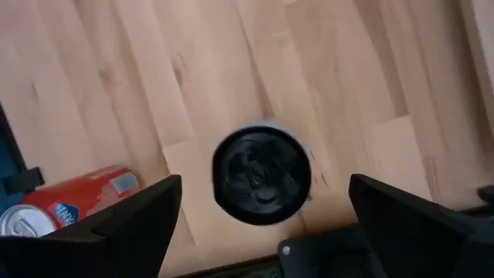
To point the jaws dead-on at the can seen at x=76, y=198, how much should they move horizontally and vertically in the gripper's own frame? left 16.0 centimetres, then down 6.9 centimetres
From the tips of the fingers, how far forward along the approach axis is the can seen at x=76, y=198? 8.9 centimetres
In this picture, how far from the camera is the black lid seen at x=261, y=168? 13.0 centimetres
